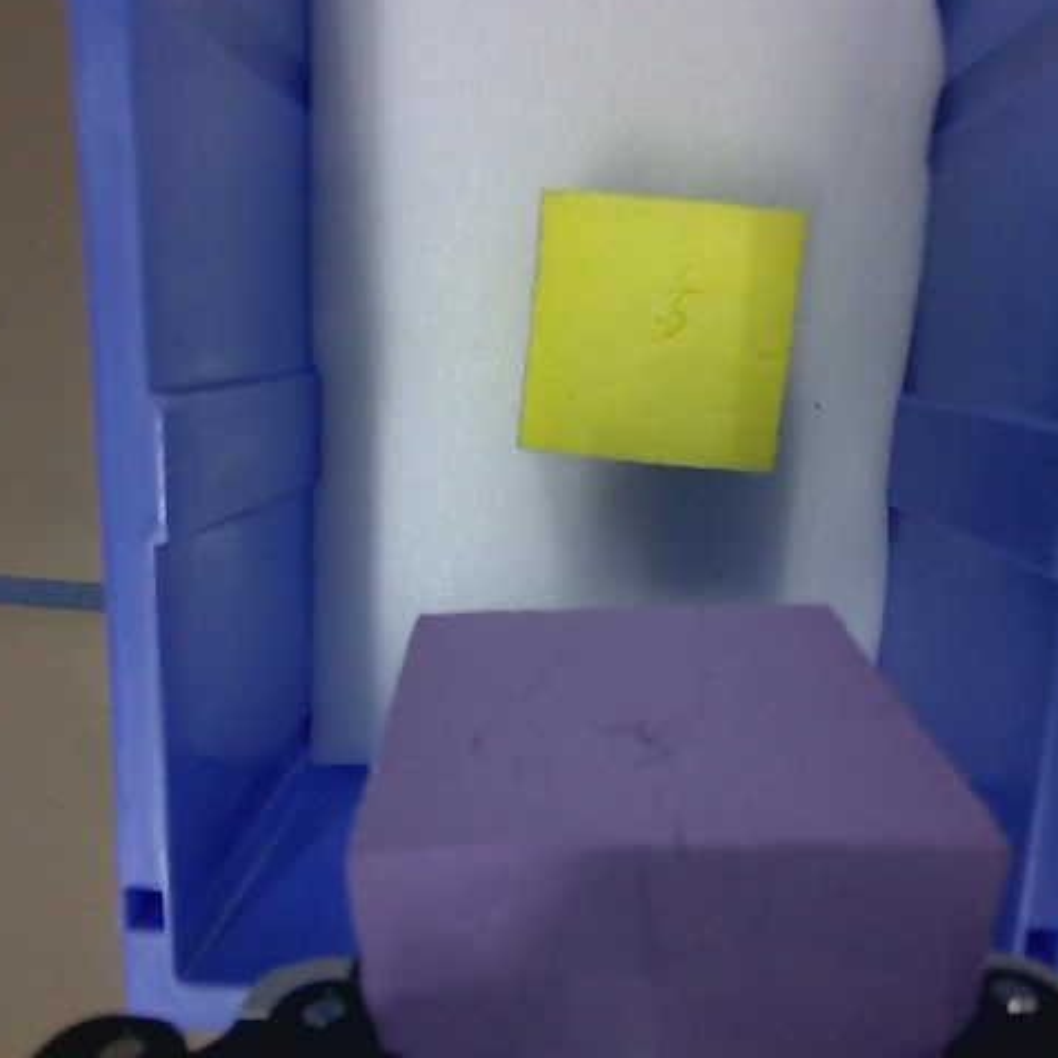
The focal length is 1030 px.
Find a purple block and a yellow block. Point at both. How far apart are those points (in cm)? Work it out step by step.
Purple block: pixel (661, 834), depth ≈ 8.9 cm
Yellow block: pixel (665, 296), depth ≈ 23.2 cm
Difference across the image ≈ 8.0 cm
Depth difference = 23.2 - 8.9 = 14.3 cm
Total distance = sqrt(difference across the image^2 + depth difference^2) = sqrt(8.0^2 + 14.3^2) = 16.4 cm
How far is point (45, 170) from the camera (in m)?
0.320
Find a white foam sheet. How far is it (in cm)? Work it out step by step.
Location: (458, 101)
Edges: (323, 376), (901, 376)
Apparent size = 901 - 323 = 578 px
Physical size ≈ 16.5 cm
Depth = focal length * physical size / apparent size = 1030 * 16.5 / 578 = 29.4 cm
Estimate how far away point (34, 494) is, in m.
0.341
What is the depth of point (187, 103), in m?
0.207
